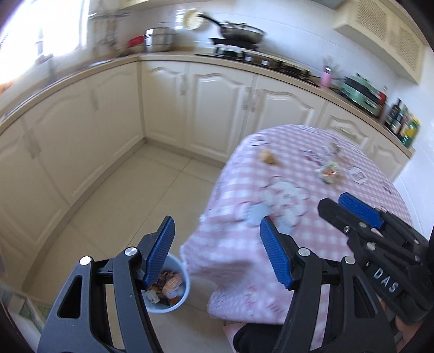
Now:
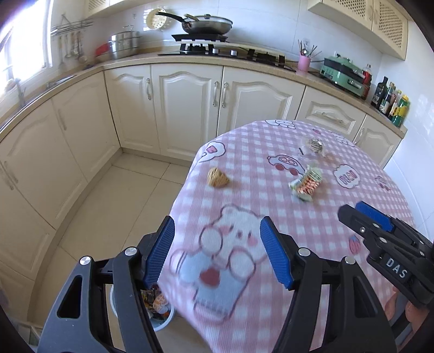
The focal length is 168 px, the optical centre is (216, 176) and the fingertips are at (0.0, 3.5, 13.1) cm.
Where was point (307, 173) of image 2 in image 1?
[328, 165]
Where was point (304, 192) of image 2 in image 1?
[327, 177]
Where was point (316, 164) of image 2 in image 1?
[334, 162]
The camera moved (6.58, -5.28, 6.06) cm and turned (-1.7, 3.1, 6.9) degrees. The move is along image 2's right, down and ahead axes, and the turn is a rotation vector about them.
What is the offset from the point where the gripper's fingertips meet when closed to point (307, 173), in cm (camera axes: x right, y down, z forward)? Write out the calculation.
Same point in image 1: (328, 165)
Lens distortion: too large to triangulate
Depth by eye ~ 23.4 cm
Right of the camera ~ 14.0 cm
Down from the camera ~ -0.5 cm
From the fingertips = (right, down, depth) - fingertips = (14.0, -0.5, 23.4) - (0.0, 3.5, 13.1) = (14.0, -4.0, 10.3) cm
Between the fingers? no
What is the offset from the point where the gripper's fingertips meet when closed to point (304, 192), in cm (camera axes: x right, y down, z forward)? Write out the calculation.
Same point in image 1: (327, 177)
Lens distortion: too large to triangulate
Depth by eye ~ 20.8 cm
Right of the camera ~ 12.0 cm
Down from the camera ~ 2.1 cm
From the fingertips = (right, down, depth) - fingertips = (12.0, 2.1, 20.8) - (0.0, 3.5, 13.1) = (12.0, -1.4, 7.7) cm
Between the fingers? no
